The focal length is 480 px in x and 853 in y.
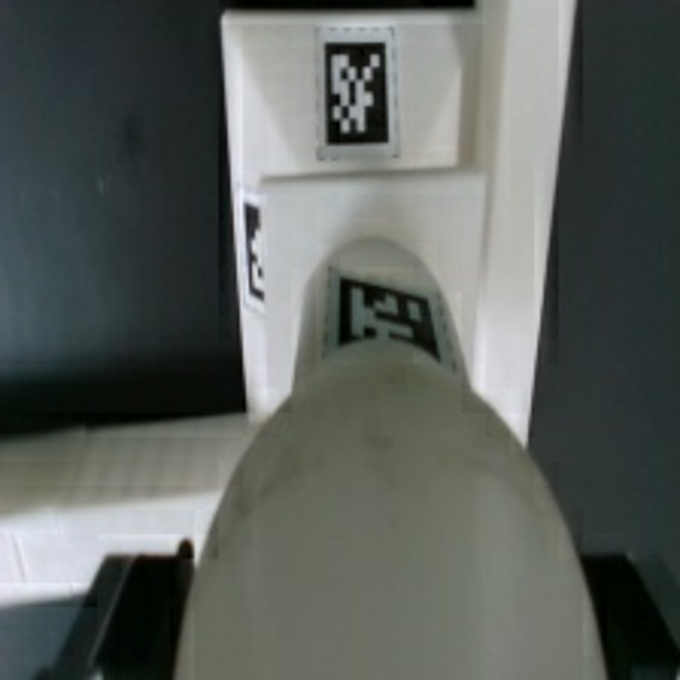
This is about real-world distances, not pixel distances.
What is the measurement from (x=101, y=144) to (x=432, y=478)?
14.8 cm

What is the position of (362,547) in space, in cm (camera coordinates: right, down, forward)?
(0.2, 1.6, 6.3)

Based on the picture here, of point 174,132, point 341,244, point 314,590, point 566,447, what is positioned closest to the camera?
point 314,590

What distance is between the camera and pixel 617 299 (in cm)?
20.3

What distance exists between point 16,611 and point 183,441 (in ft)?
0.321

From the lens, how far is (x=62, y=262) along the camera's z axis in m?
0.177

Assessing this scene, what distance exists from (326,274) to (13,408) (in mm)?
147

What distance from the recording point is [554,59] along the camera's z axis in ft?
0.475

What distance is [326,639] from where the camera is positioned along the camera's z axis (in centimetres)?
6.0

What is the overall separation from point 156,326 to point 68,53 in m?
0.060

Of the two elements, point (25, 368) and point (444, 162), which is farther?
point (25, 368)

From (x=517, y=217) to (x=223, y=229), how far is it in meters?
0.104

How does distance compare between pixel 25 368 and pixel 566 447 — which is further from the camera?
pixel 566 447

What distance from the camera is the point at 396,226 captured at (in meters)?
0.119

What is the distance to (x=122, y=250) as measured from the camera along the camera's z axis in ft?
0.583

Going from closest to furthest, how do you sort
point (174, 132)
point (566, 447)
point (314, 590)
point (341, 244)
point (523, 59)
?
point (314, 590) → point (341, 244) → point (523, 59) → point (174, 132) → point (566, 447)

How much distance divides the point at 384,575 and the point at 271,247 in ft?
0.220

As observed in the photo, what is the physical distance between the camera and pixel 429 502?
2.56 inches

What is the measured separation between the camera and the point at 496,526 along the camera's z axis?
0.215ft

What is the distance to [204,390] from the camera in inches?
7.68

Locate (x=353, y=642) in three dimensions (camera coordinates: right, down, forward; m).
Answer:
(0.001, 0.022, 0.060)

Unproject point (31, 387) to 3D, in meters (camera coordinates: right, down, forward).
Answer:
(-0.122, 0.012, 0.188)

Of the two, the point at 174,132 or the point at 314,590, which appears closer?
the point at 314,590
